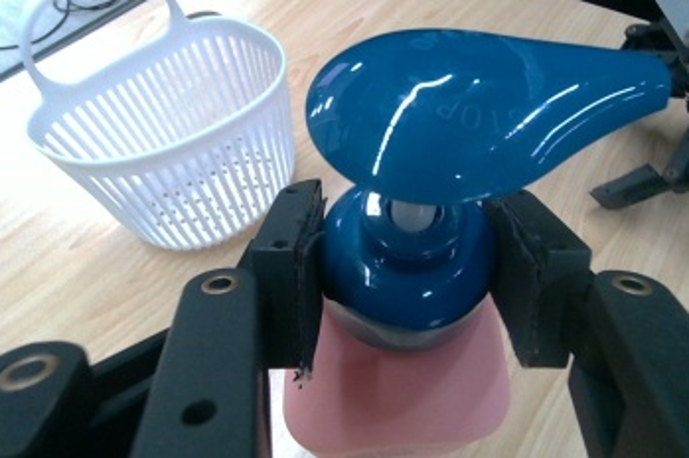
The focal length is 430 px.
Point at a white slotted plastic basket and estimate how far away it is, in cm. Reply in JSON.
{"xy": [166, 133], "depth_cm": 29.2}
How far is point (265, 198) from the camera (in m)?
0.28
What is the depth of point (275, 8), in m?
0.44
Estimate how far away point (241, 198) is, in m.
0.26
